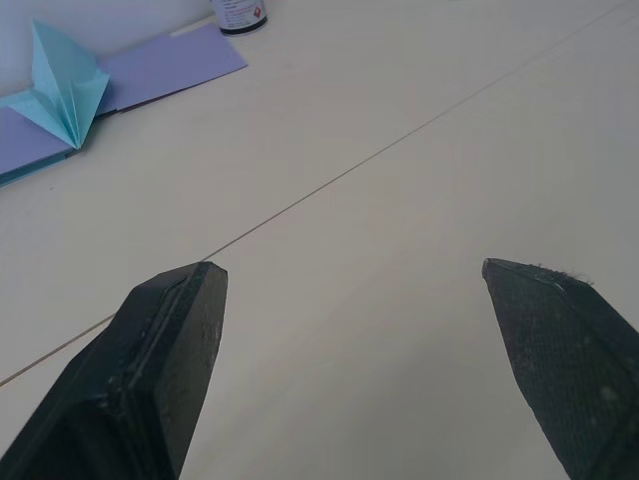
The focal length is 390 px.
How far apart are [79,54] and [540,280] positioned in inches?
21.61

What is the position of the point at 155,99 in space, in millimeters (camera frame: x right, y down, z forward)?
(-183, -154, 432)

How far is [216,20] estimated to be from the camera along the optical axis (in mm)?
550

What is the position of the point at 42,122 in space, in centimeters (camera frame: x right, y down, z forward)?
(-25.8, -10.8, 36.0)

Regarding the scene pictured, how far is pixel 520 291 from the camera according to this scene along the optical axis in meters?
0.083

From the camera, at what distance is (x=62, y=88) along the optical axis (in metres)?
0.380

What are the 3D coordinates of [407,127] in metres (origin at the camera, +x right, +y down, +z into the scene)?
(0.072, -0.091, 0.323)

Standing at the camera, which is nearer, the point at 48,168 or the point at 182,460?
the point at 182,460

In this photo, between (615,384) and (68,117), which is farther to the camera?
(68,117)

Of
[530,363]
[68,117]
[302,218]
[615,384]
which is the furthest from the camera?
[68,117]

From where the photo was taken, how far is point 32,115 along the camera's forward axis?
36.4 centimetres

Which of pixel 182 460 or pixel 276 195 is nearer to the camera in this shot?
pixel 182 460

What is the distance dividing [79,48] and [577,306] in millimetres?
579

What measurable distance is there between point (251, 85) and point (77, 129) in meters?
0.174

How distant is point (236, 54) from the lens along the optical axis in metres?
0.468

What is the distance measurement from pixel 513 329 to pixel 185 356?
0.069 m

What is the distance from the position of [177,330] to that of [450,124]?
306 millimetres

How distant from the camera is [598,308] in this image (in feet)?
0.217

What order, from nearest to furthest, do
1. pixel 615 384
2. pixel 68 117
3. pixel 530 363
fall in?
pixel 615 384
pixel 530 363
pixel 68 117

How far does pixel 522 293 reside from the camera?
0.271 ft

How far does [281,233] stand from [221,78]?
0.268m

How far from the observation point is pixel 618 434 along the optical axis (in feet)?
0.188

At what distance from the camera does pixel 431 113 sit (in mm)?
332
